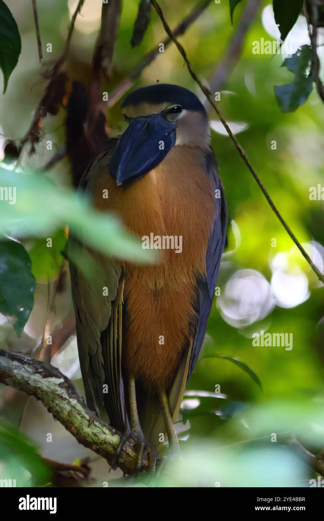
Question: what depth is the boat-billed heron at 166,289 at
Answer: 0.738 m

